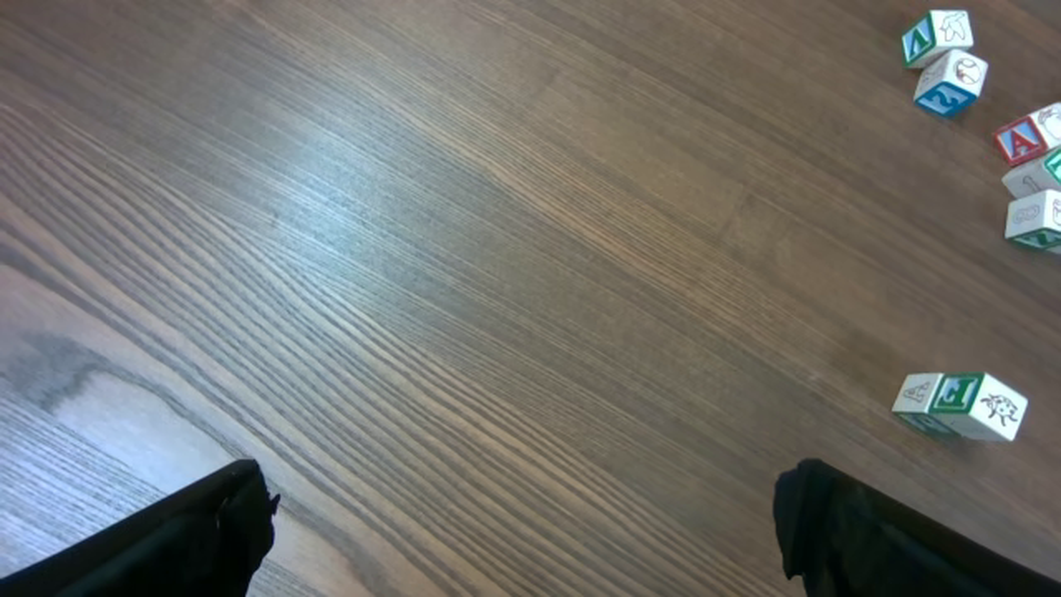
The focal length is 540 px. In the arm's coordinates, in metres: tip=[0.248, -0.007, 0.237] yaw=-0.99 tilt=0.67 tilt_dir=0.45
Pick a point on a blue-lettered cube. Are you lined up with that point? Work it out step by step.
Blue-lettered cube: pixel (952, 405)
Spot straight below the gripper: (485, 432)
Gap right in the picture ≈ 0.281 m
Gap up in the picture ≈ 0.020 m
Picture right, in the arm's axes = (cos(yaw), sin(yaw)) = (cos(-0.99), sin(-0.99)) = (0.549, -0.836)
Picture up, in the arm's axes = (-sin(yaw), cos(yaw)) = (0.836, 0.549)
Move = gap right × picture right + gap up × picture up = 0.281 × (0.549, -0.836) + 0.020 × (0.836, 0.549) = (0.171, -0.224) m
Target = tip + move = (0.248, -0.007) + (0.171, -0.224) = (0.419, -0.231) m
Distance to move = √(0.171² + (-0.224)²) = 0.282 m
Lined up (within 0.02 m)? 0.282 ≥ 0.02, so no
